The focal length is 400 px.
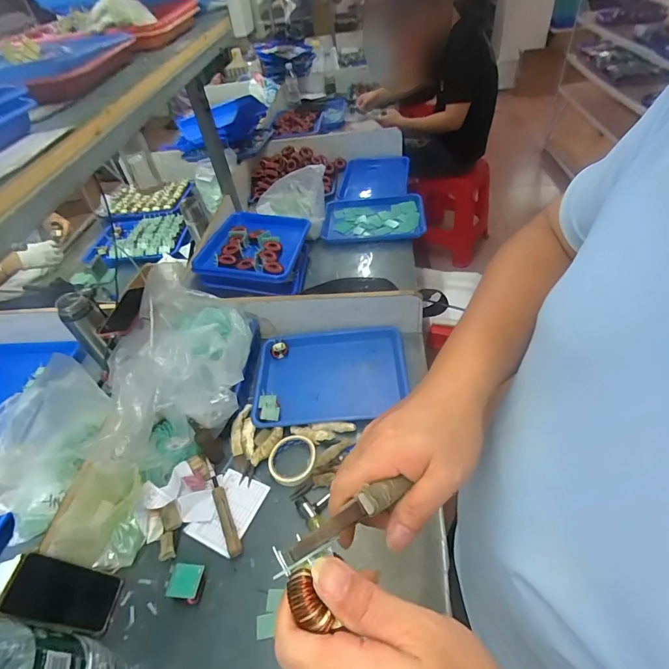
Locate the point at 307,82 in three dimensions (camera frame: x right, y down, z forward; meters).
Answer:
(-0.157, -1.461, 2.312)

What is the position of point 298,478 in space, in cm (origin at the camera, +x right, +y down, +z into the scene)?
(-6.7, 26.9, 74.2)

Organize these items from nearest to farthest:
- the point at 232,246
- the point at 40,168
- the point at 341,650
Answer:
the point at 341,650, the point at 40,168, the point at 232,246

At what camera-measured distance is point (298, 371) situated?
3.095ft

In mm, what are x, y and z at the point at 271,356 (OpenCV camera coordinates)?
(-152, 53, 962)

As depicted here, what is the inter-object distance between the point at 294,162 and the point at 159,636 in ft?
4.81

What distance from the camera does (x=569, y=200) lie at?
369mm

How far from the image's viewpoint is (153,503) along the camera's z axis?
2.327ft

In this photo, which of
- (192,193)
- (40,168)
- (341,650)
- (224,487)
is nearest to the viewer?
(341,650)

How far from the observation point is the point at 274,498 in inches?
28.96

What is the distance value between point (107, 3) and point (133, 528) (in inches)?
37.00

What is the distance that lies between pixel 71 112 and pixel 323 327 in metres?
0.62

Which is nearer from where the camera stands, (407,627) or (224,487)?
(407,627)

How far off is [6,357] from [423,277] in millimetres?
1317

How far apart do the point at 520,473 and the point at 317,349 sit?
0.70 m

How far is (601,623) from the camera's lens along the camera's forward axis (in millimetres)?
218

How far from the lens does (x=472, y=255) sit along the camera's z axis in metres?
2.41

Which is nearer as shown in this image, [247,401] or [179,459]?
[179,459]

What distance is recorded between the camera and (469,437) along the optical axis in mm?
286

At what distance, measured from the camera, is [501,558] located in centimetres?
30.0

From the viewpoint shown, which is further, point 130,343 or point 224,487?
point 130,343

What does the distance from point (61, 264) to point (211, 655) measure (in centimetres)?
132.6

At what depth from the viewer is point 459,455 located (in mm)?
280
